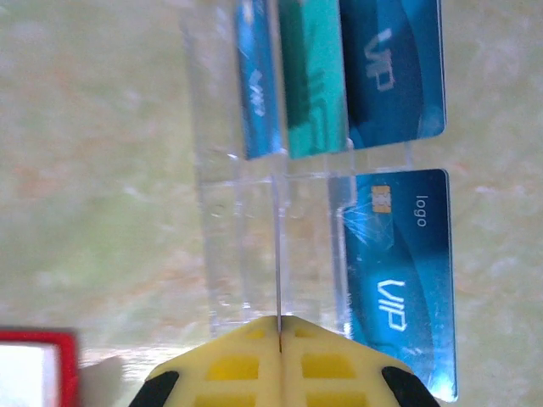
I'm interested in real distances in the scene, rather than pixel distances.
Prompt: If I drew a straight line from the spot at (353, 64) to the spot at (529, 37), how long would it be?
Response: About 17.2 centimetres apart.

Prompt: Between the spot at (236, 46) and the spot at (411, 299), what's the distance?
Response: They're about 18.5 centimetres apart.

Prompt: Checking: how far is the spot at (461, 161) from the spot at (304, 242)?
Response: 12.2 centimetres or so.

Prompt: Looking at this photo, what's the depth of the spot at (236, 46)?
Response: Estimated at 21.7 centimetres.

